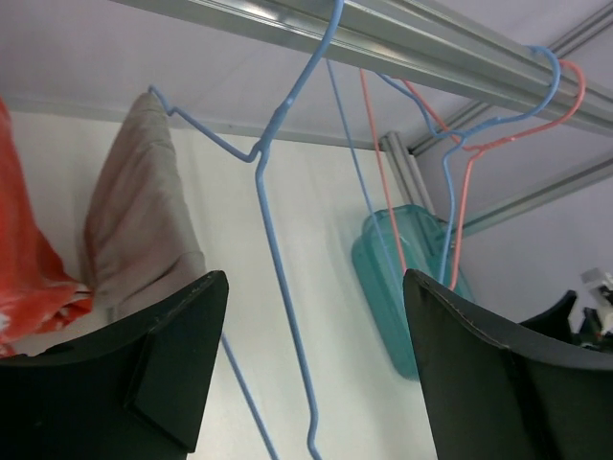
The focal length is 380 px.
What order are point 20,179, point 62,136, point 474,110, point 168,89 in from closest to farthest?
point 20,179, point 62,136, point 168,89, point 474,110

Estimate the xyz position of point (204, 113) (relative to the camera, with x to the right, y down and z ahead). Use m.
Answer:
(-0.198, -0.216, 0.690)

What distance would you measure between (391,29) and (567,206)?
2.597 ft

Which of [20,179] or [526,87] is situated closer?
[526,87]

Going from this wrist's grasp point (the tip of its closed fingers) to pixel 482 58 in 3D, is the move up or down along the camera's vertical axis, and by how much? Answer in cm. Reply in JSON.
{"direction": "up", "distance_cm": 11.6}

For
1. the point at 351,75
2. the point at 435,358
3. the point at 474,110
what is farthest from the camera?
the point at 474,110

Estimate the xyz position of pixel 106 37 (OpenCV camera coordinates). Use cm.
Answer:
(-26.9, -25.3, 48.6)

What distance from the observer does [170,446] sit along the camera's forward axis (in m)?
0.094

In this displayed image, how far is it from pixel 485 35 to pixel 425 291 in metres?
0.171

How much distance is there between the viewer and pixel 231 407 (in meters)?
0.537

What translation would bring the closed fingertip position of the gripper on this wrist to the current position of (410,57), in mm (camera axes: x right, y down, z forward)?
(51, -109, 45)

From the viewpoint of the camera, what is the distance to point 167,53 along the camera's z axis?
1.760 ft

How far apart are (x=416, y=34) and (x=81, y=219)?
20.10 inches

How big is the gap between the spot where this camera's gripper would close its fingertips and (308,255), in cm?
56.8

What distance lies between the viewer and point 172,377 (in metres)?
0.094

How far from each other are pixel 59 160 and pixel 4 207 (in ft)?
1.071

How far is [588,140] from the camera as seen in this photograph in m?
0.726

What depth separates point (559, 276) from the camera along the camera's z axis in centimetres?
79.6

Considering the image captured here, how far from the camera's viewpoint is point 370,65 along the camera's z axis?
18.6 centimetres

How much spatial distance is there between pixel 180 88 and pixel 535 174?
741 millimetres

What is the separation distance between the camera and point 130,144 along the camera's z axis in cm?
34.1

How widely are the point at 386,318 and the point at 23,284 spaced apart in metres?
0.585

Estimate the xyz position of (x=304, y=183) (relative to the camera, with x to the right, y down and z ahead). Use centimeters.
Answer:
(-1.5, -9.8, 77.9)

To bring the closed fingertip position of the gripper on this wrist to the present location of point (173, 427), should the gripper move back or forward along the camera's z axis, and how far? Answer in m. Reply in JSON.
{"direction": "back", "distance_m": 0.054}

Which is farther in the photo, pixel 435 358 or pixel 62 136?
pixel 62 136

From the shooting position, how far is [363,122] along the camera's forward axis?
88.1 cm

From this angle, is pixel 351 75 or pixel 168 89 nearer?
pixel 168 89
